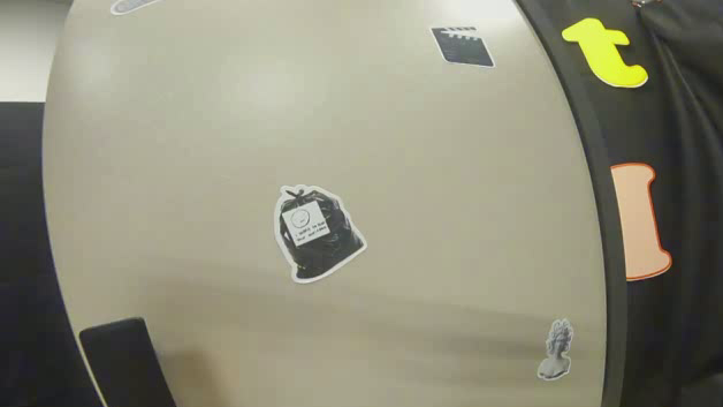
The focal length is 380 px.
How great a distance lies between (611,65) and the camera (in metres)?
0.76

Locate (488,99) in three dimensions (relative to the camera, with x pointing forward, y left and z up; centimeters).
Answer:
(25.2, -9.2, 9.2)

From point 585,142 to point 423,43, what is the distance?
0.511 feet

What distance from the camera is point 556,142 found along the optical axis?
24.8cm

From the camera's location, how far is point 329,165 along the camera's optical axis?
0.787 feet

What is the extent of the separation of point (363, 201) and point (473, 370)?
0.506 feet

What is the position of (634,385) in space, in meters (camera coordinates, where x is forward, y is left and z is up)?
(0.647, -0.738, -0.470)

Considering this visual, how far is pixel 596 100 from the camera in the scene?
2.508 ft

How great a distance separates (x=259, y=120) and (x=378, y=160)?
87 millimetres

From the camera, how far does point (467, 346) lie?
226mm

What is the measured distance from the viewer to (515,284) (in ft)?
0.77

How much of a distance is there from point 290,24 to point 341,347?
281mm

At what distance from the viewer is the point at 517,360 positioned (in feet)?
0.75

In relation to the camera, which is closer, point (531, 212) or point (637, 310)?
point (531, 212)

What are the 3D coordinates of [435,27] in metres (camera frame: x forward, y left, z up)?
(0.264, -0.059, 0.168)

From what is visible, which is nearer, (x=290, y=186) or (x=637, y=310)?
(x=290, y=186)

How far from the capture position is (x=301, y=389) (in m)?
0.21

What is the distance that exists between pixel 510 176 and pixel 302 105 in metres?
0.15

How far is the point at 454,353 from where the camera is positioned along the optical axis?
225 mm

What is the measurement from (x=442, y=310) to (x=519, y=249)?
0.240 feet
